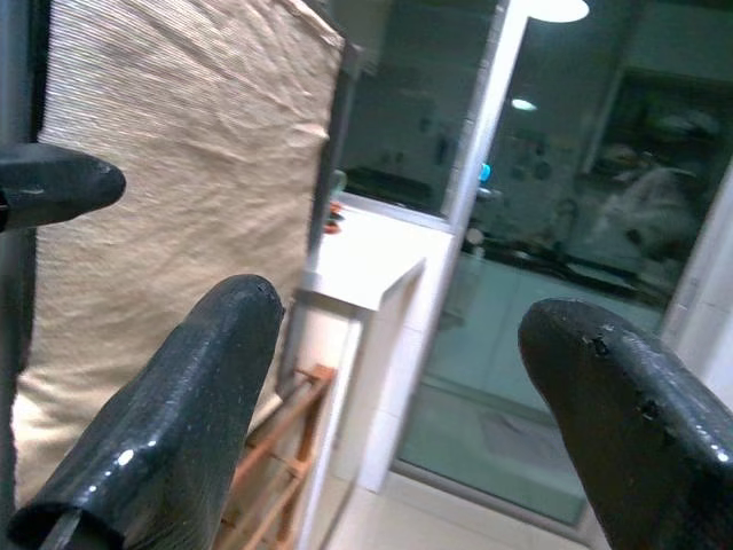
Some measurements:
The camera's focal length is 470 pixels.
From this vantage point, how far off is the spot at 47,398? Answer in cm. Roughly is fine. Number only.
27
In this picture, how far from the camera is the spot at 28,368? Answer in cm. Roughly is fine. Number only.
26
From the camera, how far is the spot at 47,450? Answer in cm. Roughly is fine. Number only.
28
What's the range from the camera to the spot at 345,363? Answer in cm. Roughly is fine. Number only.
76
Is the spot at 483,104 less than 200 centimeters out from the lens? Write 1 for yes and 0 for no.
1
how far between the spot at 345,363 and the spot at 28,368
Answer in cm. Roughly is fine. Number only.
54
